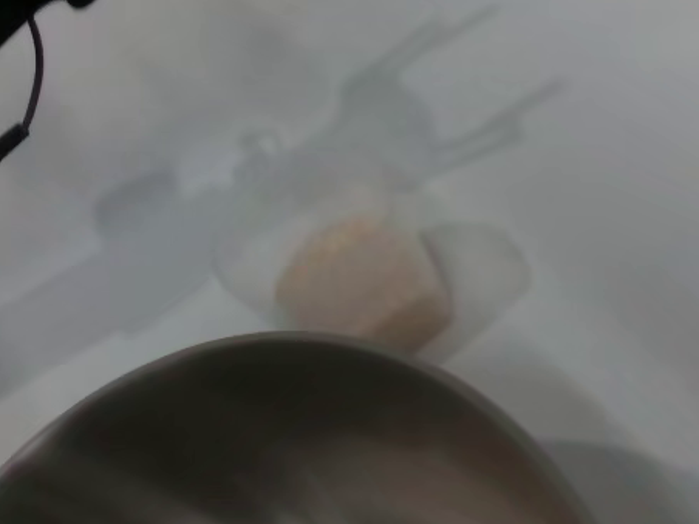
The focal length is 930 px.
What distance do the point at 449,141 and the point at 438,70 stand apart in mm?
47

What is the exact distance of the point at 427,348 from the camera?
14.26 inches

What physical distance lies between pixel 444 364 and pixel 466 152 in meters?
0.102

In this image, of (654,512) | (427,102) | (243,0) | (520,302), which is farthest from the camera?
(243,0)

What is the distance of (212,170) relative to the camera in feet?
1.582

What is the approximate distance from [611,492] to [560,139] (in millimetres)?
153

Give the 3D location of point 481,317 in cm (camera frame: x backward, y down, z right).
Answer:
(-35.8, 2.2, 5.1)

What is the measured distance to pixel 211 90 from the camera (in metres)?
0.520

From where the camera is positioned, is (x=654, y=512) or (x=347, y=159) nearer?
(x=654, y=512)

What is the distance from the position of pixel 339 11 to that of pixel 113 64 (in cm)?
15.8

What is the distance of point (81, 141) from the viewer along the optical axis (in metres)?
0.550

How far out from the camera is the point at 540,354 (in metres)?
0.338

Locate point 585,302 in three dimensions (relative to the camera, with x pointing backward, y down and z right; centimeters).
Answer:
(-34.1, 1.5, 8.7)

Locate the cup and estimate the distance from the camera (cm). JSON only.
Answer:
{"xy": [368, 275], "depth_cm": 35.3}

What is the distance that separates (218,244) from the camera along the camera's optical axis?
45.1 centimetres

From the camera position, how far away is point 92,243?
0.496 meters

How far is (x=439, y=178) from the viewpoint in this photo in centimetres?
40.5

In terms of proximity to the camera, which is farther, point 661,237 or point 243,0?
point 243,0
